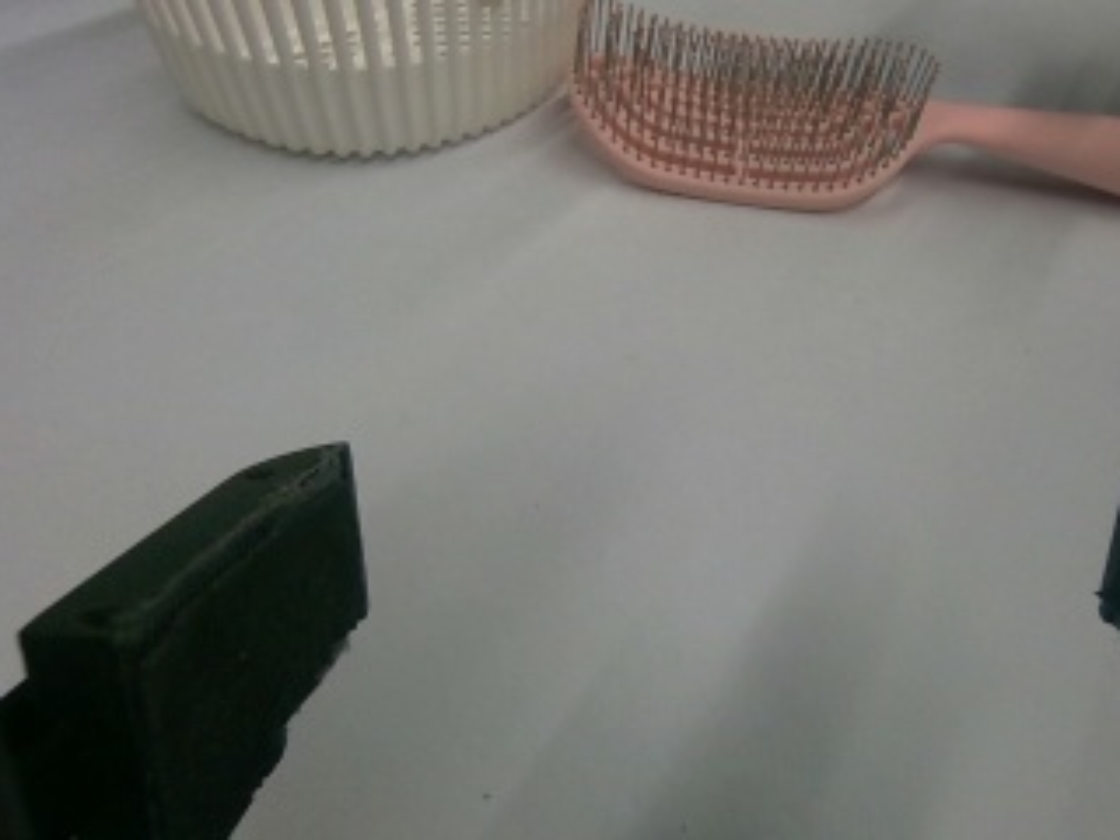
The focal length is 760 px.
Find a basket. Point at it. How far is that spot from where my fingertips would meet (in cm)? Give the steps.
Where the fingertips would meet: at (730, 470), depth ≈ 11.4 cm
Basket: at (334, 78), depth ≈ 21.3 cm
Forward = object depth − fingertip depth = 21.3 − 11.4 = 9.9 cm
Right of the fingertips ≈ -10.3 cm
Down from the fingertips ≈ -10.4 cm
Distance = √(forward² + right² + down²) = √(9.9² + (-10.3)² + (-10.4)²) = 17.7 cm
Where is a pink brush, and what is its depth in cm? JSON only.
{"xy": [754, 120], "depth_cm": 26.5}
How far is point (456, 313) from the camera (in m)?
0.20
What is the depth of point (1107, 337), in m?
0.23
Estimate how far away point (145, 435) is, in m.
0.17
